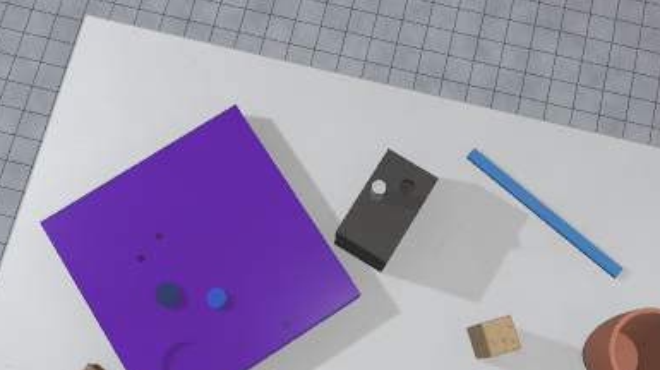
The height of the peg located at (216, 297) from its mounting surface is 0.6 cm.
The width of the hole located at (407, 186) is 1.2 cm.
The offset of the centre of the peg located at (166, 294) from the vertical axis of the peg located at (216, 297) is 3.8 cm.
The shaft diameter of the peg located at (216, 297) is 1.5 cm.
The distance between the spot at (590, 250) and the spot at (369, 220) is 18.9 cm.
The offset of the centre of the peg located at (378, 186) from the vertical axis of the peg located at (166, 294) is 17.5 cm.
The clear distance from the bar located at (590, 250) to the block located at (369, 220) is 4.5 cm.
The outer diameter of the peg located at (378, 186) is 1.0 cm.
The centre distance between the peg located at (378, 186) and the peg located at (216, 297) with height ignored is 14.3 cm.
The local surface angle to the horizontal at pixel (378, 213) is 0 degrees.
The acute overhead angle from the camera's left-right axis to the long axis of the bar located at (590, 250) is 41 degrees.
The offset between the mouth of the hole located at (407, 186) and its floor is 0.6 cm.
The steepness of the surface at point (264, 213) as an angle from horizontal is 0 degrees.
